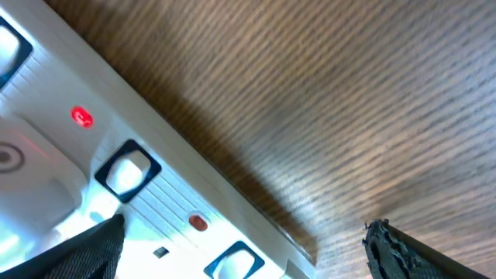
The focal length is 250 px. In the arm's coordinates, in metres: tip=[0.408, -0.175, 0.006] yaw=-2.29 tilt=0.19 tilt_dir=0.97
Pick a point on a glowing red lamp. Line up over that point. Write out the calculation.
Glowing red lamp: at (81, 116)
Spot straight below the gripper: (245, 231)
Error right in the picture ≈ -0.055 m
Error up in the picture ≈ 0.043 m
Picture right, in the arm's axes = (cos(yaw), sin(yaw)) = (cos(-2.29), sin(-2.29)) = (-0.659, -0.752)
Picture up, in the arm's axes = (-sin(yaw), cos(yaw)) = (0.752, -0.659)
Move = error right × picture right + error up × picture up = -0.055 × (-0.659, -0.752) + 0.043 × (0.752, -0.659) = (0.069, 0.013) m
New position = tip + move = (0.408, -0.175) + (0.069, 0.013) = (0.477, -0.162) m
Distance to move = √(0.069² + 0.013²) = 0.070 m
Lined up to begin with (within 0.02 m)? 0.070 ≥ 0.02, so no
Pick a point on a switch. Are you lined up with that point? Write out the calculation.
Switch: at (116, 193)
Spot straight below the gripper: (245, 231)
Error right in the picture ≈ -0.046 m
Error up in the picture ≈ 0.016 m
Picture right, in the arm's axes = (cos(yaw), sin(yaw)) = (cos(-2.29), sin(-2.29)) = (-0.659, -0.752)
Picture up, in the arm's axes = (-sin(yaw), cos(yaw)) = (0.752, -0.659)
Move = error right × picture right + error up × picture up = -0.046 × (-0.659, -0.752) + 0.016 × (0.752, -0.659) = (0.042, 0.024) m
New position = tip + move = (0.408, -0.175) + (0.042, 0.024) = (0.450, -0.151) m
Distance to move = √(0.042² + 0.024²) = 0.048 m
Lined up (within 0.02 m)? 0.048 ≥ 0.02, so no
